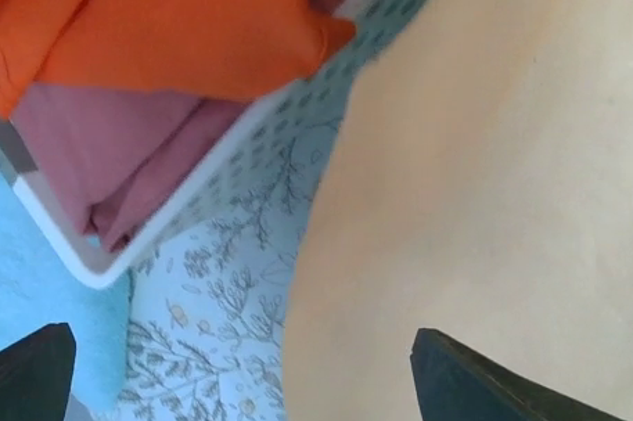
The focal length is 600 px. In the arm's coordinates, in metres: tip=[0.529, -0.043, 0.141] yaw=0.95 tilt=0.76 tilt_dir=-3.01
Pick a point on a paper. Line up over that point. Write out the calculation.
Paper: at (576, 207)
Where the gripper would land: (415, 219)
Offset right in the picture ≈ 0.059 m
Offset up in the picture ≈ 0.014 m
Picture right, in the arm's axes = (cos(yaw), sin(yaw)) = (cos(0.95), sin(0.95)) = (0.582, 0.813)
Picture up, in the arm's axes = (-sin(yaw), cos(yaw)) = (-0.813, 0.582)
Move = offset right × picture right + offset up × picture up = 0.059 × (0.582, 0.813) + 0.014 × (-0.813, 0.582) = (0.023, 0.056) m
Goal = tip + move = (0.529, -0.043) + (0.023, 0.056) = (0.552, 0.013) m
Length of the move = √(0.023² + 0.056²) = 0.061 m
Lined up already (within 0.02 m)? 0.061 ≥ 0.02, so no
